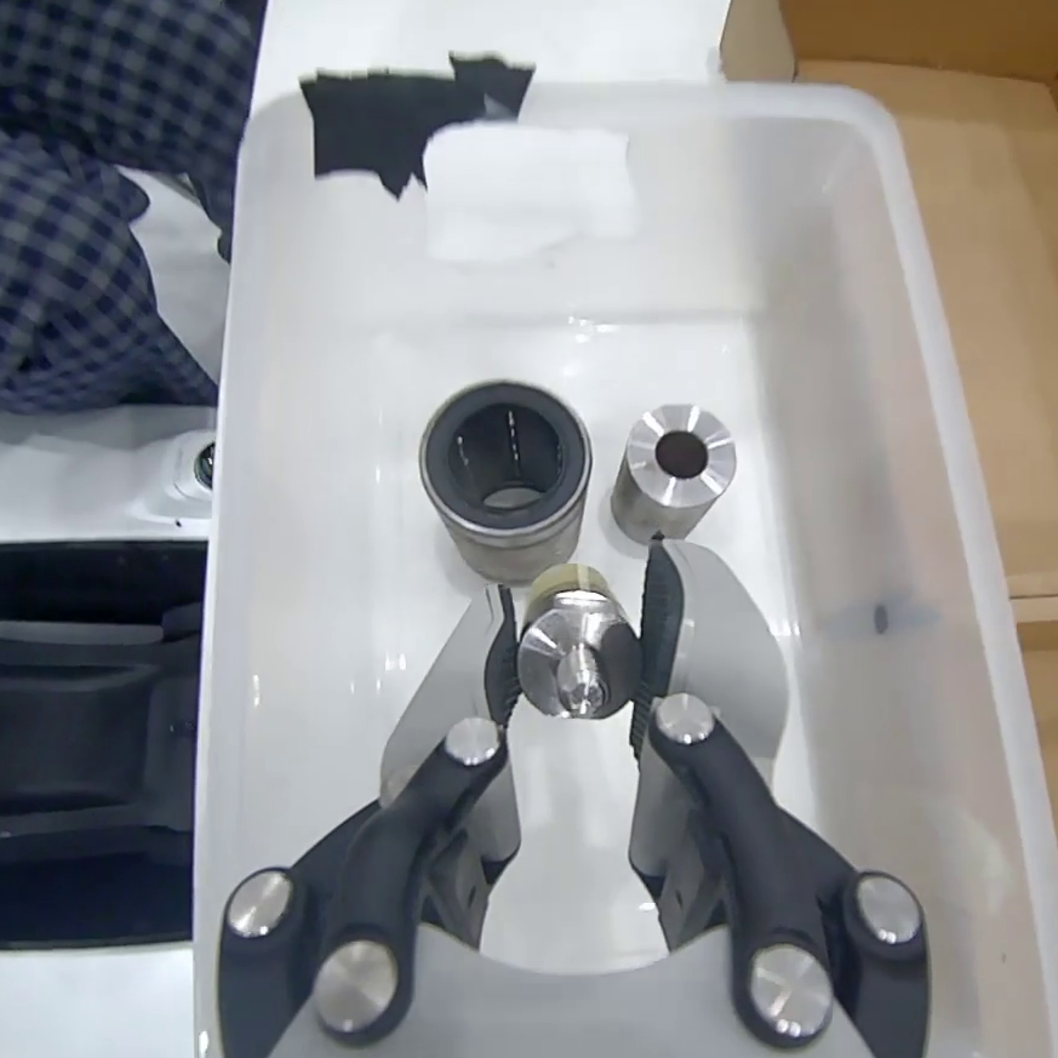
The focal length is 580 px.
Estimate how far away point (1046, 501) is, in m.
0.252
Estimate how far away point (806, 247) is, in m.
0.214
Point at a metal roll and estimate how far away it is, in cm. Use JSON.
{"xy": [503, 453], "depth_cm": 20.0}
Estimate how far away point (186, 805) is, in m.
0.509
